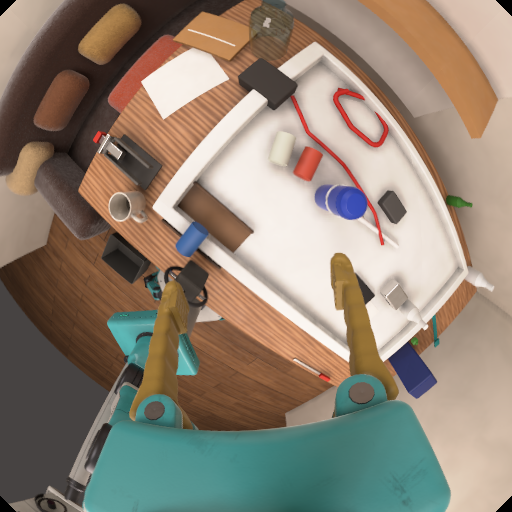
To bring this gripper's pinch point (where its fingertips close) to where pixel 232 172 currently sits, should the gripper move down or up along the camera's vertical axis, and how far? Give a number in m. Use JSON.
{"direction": "up", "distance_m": 0.244}

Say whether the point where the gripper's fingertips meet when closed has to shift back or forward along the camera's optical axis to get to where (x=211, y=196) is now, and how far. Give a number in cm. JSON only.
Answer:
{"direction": "forward", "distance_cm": 34.9}

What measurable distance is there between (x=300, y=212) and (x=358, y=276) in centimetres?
28.0

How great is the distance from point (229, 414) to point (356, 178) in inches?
110.39

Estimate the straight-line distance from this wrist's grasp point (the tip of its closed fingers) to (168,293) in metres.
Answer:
0.07

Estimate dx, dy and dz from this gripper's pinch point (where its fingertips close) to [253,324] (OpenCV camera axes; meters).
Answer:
(-0.009, 0.214, 0.531)

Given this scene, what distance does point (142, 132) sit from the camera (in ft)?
1.60

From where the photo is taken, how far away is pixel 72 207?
2.165 feet

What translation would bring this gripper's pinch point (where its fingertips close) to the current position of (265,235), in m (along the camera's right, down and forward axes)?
(0.026, -0.081, 0.409)

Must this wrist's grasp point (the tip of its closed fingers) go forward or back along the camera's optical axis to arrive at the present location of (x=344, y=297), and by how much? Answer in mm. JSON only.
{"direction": "back", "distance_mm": 54}

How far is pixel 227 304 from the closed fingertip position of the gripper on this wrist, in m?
0.53

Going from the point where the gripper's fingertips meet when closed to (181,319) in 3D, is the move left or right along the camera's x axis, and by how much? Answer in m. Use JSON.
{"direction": "left", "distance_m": 0.054}

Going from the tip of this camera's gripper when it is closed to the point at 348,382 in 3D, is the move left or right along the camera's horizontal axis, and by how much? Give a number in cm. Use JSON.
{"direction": "right", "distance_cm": 3.3}

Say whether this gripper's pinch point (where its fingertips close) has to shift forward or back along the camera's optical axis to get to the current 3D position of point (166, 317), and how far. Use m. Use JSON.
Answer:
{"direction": "back", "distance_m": 0.047}

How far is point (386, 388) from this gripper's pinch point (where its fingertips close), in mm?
131

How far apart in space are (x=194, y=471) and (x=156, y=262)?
66.8 cm

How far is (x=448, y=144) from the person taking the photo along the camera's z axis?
0.62 metres

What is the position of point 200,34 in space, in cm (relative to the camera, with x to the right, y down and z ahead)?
(-16.6, -66.1, 36.3)

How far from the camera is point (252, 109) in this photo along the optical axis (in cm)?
43.1

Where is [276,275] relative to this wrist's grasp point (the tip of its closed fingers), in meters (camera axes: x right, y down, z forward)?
(0.061, 0.035, 0.451)
